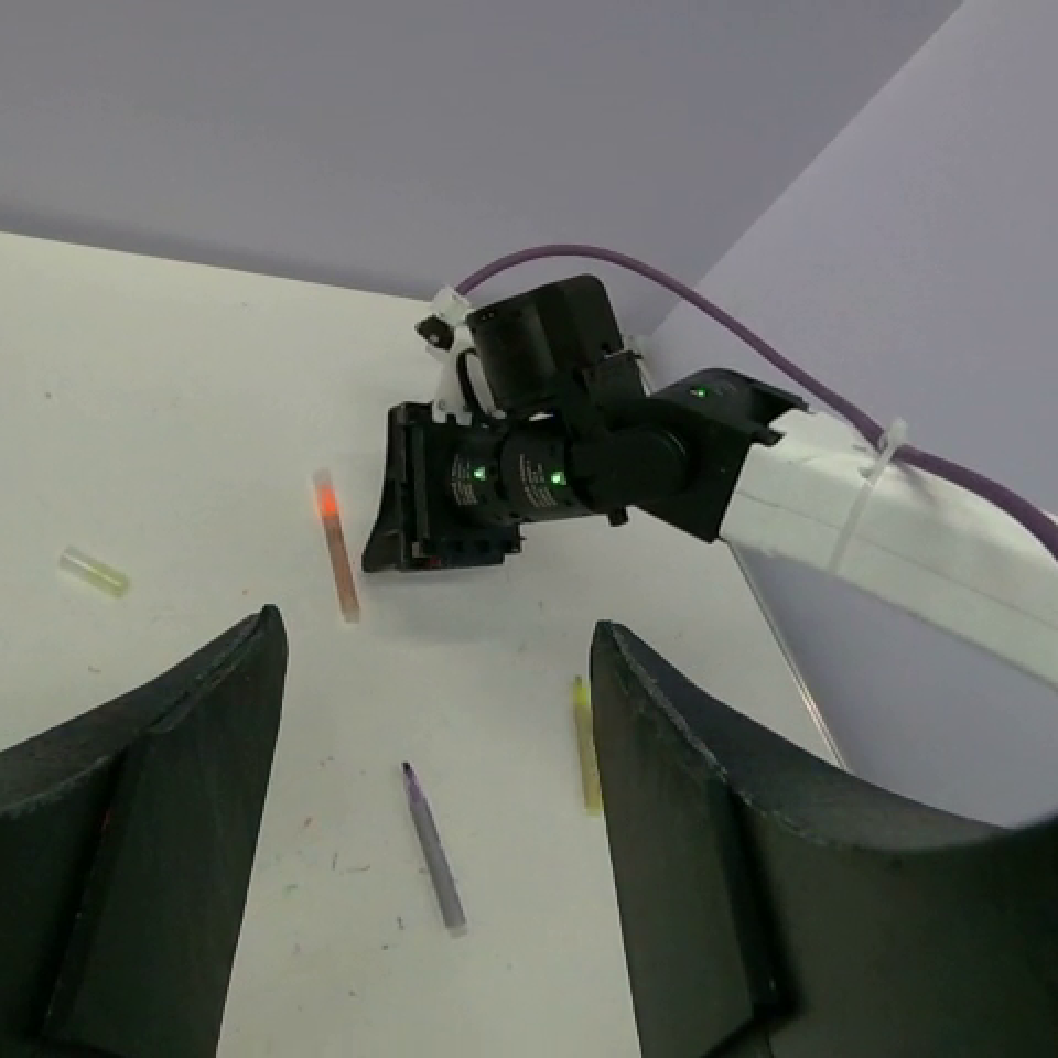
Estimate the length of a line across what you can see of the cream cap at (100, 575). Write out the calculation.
True size ≈ 4.2 cm
Opposite edges: (63, 556), (127, 589)
Size in pixels = √((127 - 63)² + (589 - 556)²) = 72 px
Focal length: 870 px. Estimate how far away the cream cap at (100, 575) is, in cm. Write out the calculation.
Depth = focal length × true size / size in pixels = 870 × 4.2 / 72 = 50.8 cm
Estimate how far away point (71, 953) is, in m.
0.073
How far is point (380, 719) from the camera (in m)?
0.561
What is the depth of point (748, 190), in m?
0.849
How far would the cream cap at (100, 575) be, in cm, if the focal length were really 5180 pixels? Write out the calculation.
Depth = focal length × true size / size in pixels = 5180 × 4.2 / 72 = 302.2 cm
